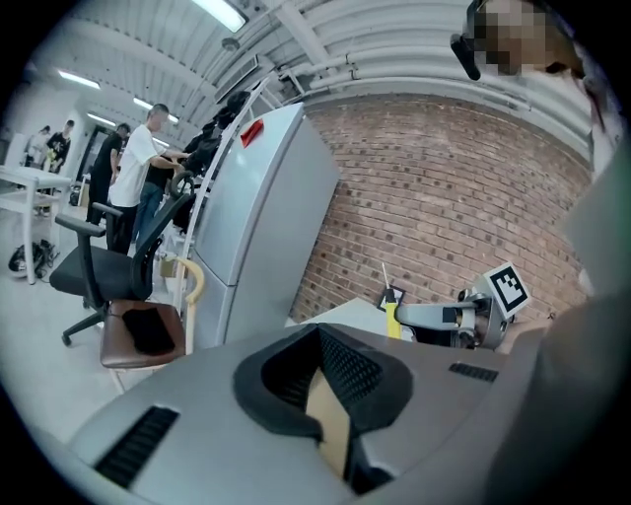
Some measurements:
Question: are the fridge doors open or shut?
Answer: shut

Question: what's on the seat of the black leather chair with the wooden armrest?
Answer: That chair's seat is brown, not black, and there's a black piece of fabric on it.

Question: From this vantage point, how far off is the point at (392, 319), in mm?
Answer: 185

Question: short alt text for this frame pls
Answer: Fisheye gripper view of a workspace with a brick wall

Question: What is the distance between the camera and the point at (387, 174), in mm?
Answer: 863

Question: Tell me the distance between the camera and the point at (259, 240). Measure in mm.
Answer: 606

